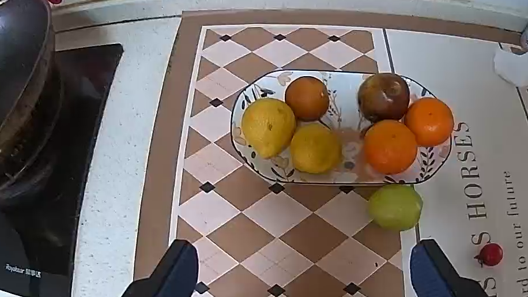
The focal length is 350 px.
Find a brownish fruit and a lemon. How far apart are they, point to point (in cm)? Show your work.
Brownish fruit: pixel (307, 97), depth ≈ 40.5 cm
Lemon: pixel (269, 123), depth ≈ 37.6 cm
Offset across the image ≈ 5.2 cm
Depth offset = 40.5 − 37.6 = 2.9 cm
Straight-line distance = √(offset across the image² + depth offset²) = √(5.2² + 2.9²) = 6.0 cm
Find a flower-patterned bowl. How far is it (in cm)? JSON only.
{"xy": [343, 117], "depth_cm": 45.1}
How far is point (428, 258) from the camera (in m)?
0.10
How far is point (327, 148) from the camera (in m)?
0.38
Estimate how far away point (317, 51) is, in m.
0.51
